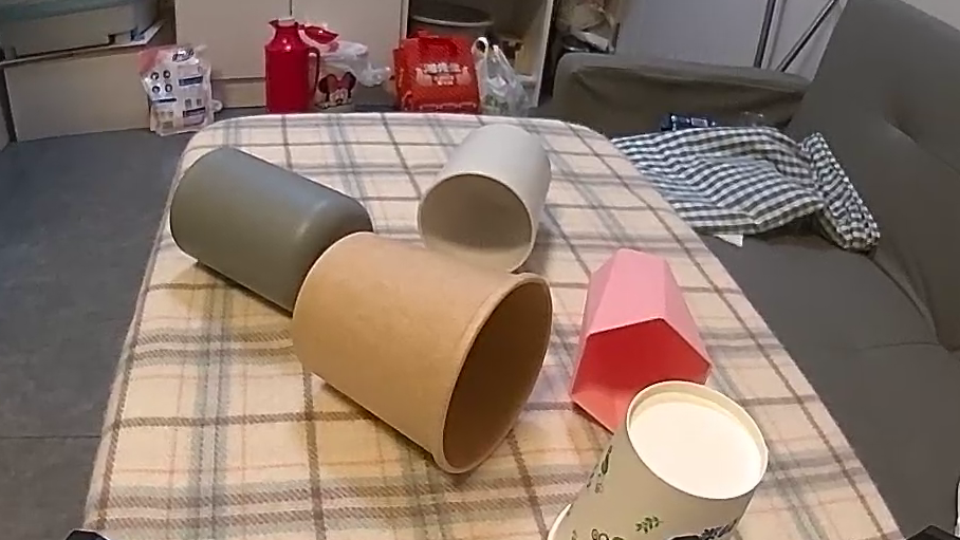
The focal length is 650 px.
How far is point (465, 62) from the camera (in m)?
1.785
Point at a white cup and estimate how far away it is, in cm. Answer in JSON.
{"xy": [486, 197], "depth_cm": 38.2}
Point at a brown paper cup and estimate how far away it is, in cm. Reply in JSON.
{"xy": [423, 352], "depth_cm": 23.7}
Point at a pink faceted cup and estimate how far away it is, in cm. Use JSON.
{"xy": [640, 334], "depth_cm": 27.0}
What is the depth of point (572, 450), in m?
0.295
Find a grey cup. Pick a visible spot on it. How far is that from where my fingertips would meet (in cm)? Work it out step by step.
Where the fingertips would meet: pixel (381, 525), depth: about 13.1 cm
Grey cup: pixel (263, 226), depth: about 32.4 cm
Forward = object depth - fingertip depth = 32.4 - 13.1 = 19.3 cm
Right of the fingertips: about -6.0 cm
Down from the fingertips: about -10.0 cm
Straight-line distance = sqrt(forward^2 + right^2 + down^2) = sqrt(19.3^2 + (-6.0)^2 + (-10.0)^2) = 22.5 cm
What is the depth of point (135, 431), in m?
0.287
